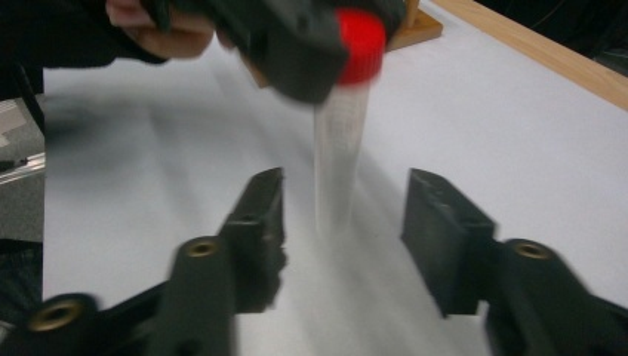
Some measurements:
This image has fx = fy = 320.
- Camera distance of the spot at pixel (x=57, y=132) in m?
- Relative to the camera, the spot at pixel (x=57, y=132) sits at a depth of 0.302 m.
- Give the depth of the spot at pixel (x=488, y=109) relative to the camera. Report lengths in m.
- In this image, the depth of the spot at pixel (x=488, y=109) is roughly 0.314 m.
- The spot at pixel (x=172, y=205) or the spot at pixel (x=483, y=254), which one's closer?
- Measured from the camera, the closer of the spot at pixel (x=483, y=254) and the spot at pixel (x=172, y=205) is the spot at pixel (x=483, y=254).
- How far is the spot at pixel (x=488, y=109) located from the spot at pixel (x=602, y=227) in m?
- Measured in 3D, the distance from the spot at pixel (x=488, y=109) to the spot at pixel (x=602, y=227) is 0.138 m.
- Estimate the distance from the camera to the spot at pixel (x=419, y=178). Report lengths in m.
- In camera coordinates, the spot at pixel (x=419, y=178) has a depth of 0.095 m.
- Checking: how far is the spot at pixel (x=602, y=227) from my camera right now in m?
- The spot at pixel (x=602, y=227) lies at roughly 0.229 m from the camera.
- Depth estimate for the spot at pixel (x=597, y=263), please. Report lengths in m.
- The camera sees the spot at pixel (x=597, y=263) at a depth of 0.213 m.
